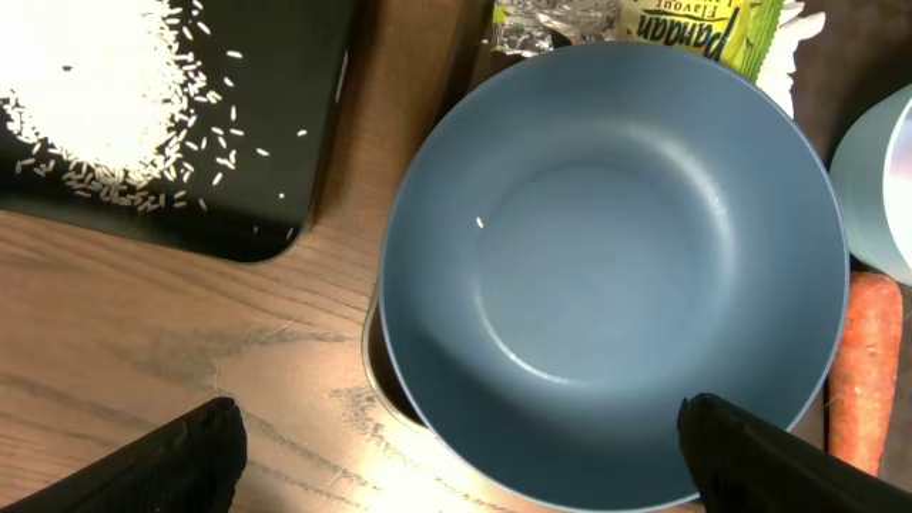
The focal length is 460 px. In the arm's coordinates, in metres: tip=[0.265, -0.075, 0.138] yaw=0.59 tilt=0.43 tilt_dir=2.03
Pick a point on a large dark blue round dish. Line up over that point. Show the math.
Large dark blue round dish: at (616, 265)
Where the gripper would land: (441, 317)
Error right in the image ≈ 0.092 m
Error up in the image ≈ 0.025 m
Image right, in the arm's axes = (cos(yaw), sin(yaw)) = (cos(0.59), sin(0.59)) = (0.831, 0.556)
Image up, in the arm's axes = (-sin(yaw), cos(yaw)) = (-0.556, 0.831)
Move = error right × image right + error up × image up = 0.092 × (0.831, 0.556) + 0.025 × (-0.556, 0.831) = (0.063, 0.072) m
Goal = tip + move = (0.265, -0.075) + (0.063, 0.072) = (0.328, -0.003) m
Length of the move = √(0.063² + 0.072²) = 0.096 m
Lined up before the move (within 0.02 m)? 0.096 ≥ 0.02, so no
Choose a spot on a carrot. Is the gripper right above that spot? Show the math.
Carrot: at (862, 375)
Where the gripper would land: (441, 317)
Error right in the image ≈ 0.209 m
Error up in the image ≈ -0.028 m
Image right, in the arm's axes = (cos(yaw), sin(yaw)) = (cos(0.59), sin(0.59)) = (0.831, 0.556)
Image up, in the arm's axes = (-sin(yaw), cos(yaw)) = (-0.556, 0.831)
Move = error right × image right + error up × image up = 0.209 × (0.831, 0.556) + (-0.028) × (-0.556, 0.831) = (0.189, 0.093) m
Goal = tip + move = (0.265, -0.075) + (0.189, 0.093) = (0.454, 0.018) m
Length of the move = √(0.189² + 0.093²) = 0.211 m
Lined up (within 0.02 m)? 0.211 ≥ 0.02, so no
